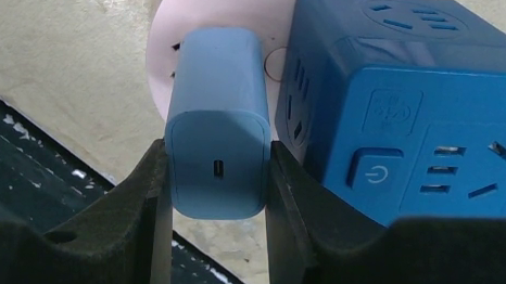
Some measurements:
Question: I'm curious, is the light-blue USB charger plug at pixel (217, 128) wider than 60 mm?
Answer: No

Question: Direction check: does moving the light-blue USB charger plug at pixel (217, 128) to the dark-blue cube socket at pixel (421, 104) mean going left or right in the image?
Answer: Right

